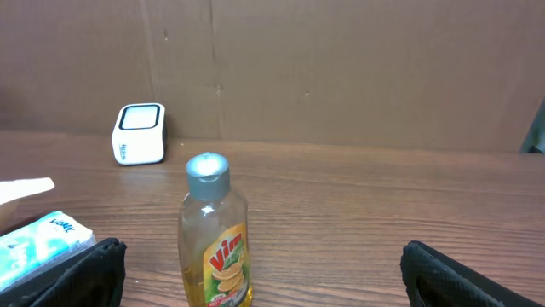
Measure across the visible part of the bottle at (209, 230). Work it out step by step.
Real size ≈ 5.3 cm
Edge pixels: (178, 232), (246, 228)
Size in the image = √((246 - 178)² + (232 - 228)²) = 68 px
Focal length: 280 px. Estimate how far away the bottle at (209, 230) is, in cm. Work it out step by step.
Distance from the camera = focal length · real size / size in the image = 280 · 5.3 / 68 = 21.8 cm
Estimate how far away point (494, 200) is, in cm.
43.7
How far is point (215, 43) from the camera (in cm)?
55.7
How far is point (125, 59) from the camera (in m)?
0.591
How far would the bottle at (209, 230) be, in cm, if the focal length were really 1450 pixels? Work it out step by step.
Distance from the camera = focal length · real size / size in the image = 1450 · 5.3 / 68 = 113.0 cm
